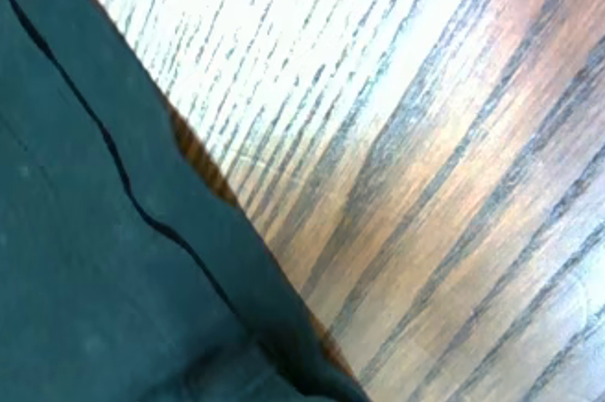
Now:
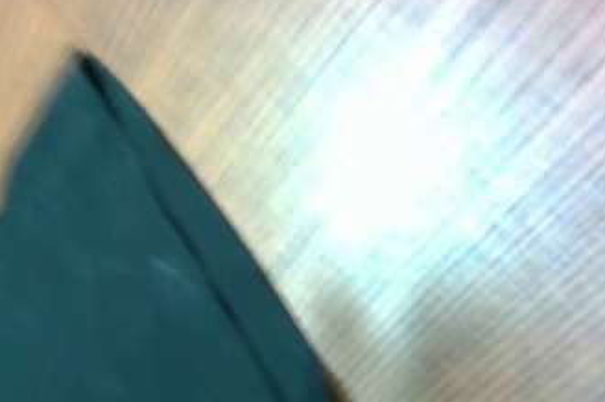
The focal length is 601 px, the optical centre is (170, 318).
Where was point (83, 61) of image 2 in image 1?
out of view
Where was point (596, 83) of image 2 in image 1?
out of view
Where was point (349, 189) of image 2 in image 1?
out of view
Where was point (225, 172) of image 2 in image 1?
out of view
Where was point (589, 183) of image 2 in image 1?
out of view
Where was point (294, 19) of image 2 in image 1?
out of view
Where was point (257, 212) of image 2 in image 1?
out of view
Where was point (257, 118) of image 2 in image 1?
out of view
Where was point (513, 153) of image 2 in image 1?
out of view
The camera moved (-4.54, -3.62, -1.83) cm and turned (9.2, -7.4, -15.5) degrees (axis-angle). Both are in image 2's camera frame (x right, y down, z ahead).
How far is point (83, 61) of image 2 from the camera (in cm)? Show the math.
Match in image 1: out of view, so can't triangulate
Estimated depth: about 20.3 cm
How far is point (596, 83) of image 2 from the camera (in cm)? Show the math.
Match in image 1: out of view, so can't triangulate
Estimated depth: about 12.9 cm
